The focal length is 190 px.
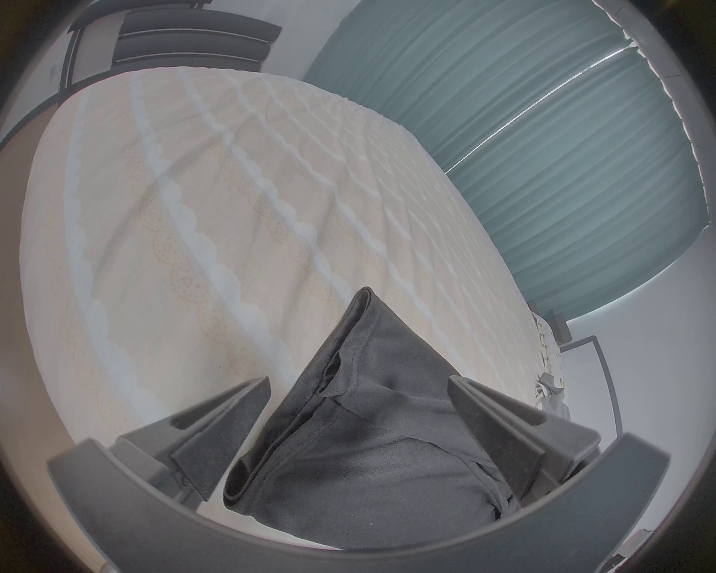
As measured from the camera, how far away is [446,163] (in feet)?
4.010

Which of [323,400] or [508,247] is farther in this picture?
[508,247]

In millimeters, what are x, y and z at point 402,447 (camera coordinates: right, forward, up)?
(33, 116, -119)

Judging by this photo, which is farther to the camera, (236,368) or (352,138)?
(352,138)

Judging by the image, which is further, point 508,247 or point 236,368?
point 508,247

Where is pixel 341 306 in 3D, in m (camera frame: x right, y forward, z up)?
(-0.013, 0.156, -0.016)

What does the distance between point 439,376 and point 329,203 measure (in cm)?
21.3

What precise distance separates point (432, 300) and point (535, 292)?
5.948ft

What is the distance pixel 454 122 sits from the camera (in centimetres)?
103.1

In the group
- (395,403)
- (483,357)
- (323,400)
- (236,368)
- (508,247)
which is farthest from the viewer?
(508,247)

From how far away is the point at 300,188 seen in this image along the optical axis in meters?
0.177

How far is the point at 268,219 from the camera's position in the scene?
14.1 cm

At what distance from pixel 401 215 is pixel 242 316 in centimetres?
26.9

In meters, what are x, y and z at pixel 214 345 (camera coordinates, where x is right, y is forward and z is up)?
(-0.079, 0.089, -0.032)

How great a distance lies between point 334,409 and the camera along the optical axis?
11.4cm

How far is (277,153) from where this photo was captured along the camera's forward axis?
0.180 metres

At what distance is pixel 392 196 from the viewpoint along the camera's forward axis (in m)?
0.305

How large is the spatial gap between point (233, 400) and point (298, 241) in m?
0.121

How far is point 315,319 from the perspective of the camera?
0.448 feet

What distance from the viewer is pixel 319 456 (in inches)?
3.58

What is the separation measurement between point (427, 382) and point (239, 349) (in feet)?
0.524

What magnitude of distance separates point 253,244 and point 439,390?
0.208m

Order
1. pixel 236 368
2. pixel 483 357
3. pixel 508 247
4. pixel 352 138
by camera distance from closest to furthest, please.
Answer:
pixel 236 368 < pixel 483 357 < pixel 352 138 < pixel 508 247
